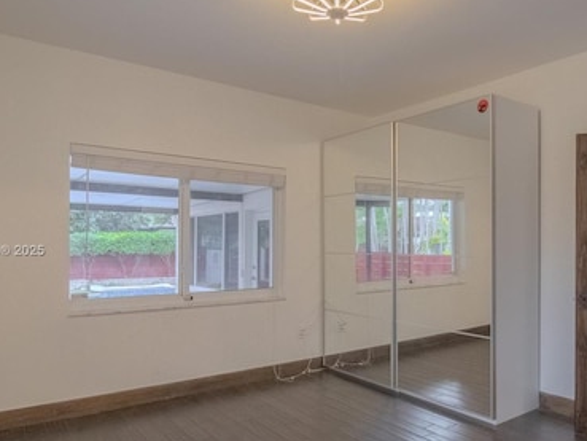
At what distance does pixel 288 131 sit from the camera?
5.27m

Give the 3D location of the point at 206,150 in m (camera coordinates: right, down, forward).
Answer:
(-0.81, -0.66, 4.73)

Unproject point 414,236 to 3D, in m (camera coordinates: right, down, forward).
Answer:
(1.17, 0.16, 4.44)

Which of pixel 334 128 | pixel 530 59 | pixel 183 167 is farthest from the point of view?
pixel 334 128

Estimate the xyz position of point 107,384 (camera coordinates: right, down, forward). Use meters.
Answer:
(-1.55, 1.40, 4.14)

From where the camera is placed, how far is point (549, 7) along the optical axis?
9.80 feet

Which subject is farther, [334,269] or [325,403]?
[334,269]

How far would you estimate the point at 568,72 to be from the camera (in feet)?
12.3

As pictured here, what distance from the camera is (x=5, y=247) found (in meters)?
3.85

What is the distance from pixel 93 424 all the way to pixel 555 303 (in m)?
3.86

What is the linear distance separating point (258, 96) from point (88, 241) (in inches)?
85.5

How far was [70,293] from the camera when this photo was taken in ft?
13.4

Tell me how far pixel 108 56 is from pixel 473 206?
3261 millimetres

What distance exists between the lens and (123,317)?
4.25 metres

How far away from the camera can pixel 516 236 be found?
367 centimetres

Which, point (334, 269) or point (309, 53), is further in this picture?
point (334, 269)

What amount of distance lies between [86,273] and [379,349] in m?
2.80

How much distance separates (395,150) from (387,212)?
0.61 m

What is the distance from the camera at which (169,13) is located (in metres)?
3.40

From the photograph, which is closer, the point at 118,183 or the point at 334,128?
the point at 118,183

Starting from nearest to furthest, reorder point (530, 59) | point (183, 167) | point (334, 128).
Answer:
1. point (530, 59)
2. point (183, 167)
3. point (334, 128)

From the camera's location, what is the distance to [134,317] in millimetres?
4301

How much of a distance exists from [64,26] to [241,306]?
9.02 ft
